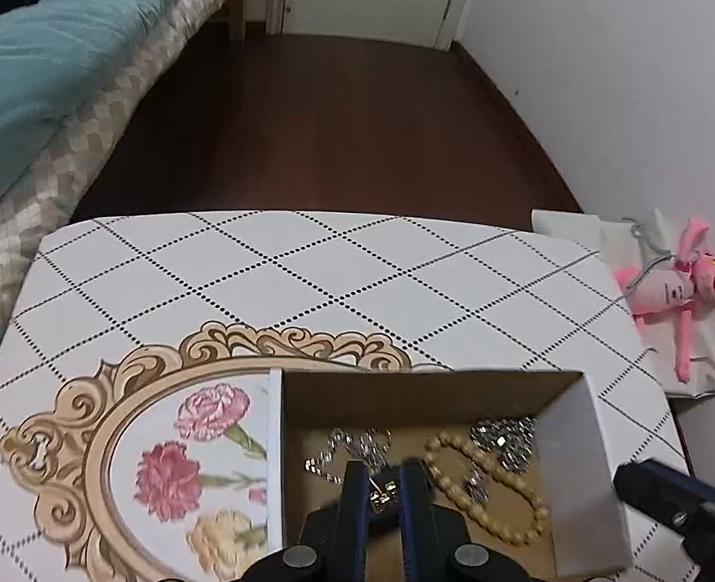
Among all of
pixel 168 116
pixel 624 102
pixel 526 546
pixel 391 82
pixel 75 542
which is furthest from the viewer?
pixel 391 82

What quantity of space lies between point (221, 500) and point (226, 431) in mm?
43

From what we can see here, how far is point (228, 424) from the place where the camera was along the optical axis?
24.4 cm

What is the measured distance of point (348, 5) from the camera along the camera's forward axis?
1758mm

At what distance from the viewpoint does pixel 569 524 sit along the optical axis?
206 millimetres

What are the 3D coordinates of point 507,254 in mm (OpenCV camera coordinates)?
(137, -37, 376)

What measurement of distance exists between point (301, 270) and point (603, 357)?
264mm

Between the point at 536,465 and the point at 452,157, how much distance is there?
1.191m

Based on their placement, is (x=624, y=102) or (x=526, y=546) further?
(x=624, y=102)

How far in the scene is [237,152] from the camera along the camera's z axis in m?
1.148

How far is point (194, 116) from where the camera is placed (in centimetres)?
125.5

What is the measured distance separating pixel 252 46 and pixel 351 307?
6.142 ft

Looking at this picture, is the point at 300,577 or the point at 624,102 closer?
the point at 300,577

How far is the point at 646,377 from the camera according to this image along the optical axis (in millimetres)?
315

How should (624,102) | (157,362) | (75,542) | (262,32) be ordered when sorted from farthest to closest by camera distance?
(262,32) > (624,102) > (157,362) > (75,542)

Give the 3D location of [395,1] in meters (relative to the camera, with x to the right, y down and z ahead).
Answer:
(0.163, -1.454, 1.755)

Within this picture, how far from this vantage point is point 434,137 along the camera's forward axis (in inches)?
53.29

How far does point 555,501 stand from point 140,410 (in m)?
0.274

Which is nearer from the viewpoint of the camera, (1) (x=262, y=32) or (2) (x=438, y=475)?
(2) (x=438, y=475)

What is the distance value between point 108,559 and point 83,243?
0.257 meters

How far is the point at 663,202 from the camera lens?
0.788 meters

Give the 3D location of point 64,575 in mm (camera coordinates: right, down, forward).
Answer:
(-180, 156, 164)

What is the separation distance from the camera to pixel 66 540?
7.00 inches
